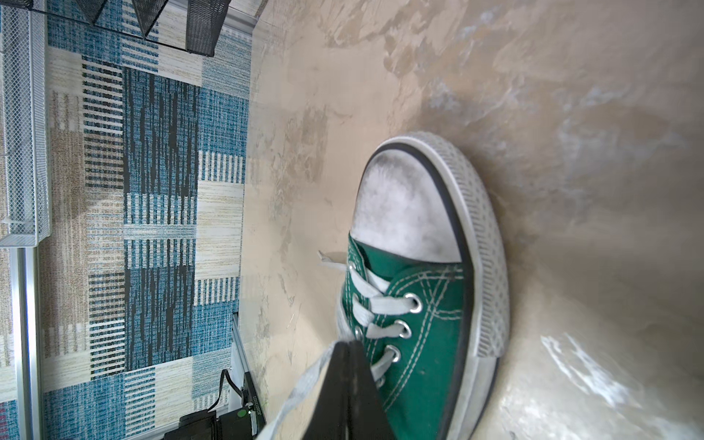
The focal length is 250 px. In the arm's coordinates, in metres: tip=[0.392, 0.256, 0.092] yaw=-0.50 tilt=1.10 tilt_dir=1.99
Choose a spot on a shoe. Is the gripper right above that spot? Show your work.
Shoe: pixel (424, 307)
Spot straight below the gripper: (418, 336)
Gap right in the image ≈ 0.005 m
Gap up in the image ≈ 0.013 m
Image right, in the arm's axes = (cos(yaw), sin(yaw)) = (cos(-0.50), sin(-0.50)) = (0.878, -0.479)
Image up, in the arm's axes = (-sin(yaw), cos(yaw)) = (0.479, 0.878)
Move = gap right × image right + gap up × image up = 0.005 × (0.878, -0.479) + 0.013 × (0.479, 0.878) = (0.011, 0.009) m
New position = tip + move = (0.392, 0.256) + (0.011, 0.009) = (0.403, 0.265) m
Distance to move = √(0.011² + 0.009²) = 0.014 m
Lined up (within 0.02 m)? 0.014 < 0.02, so yes
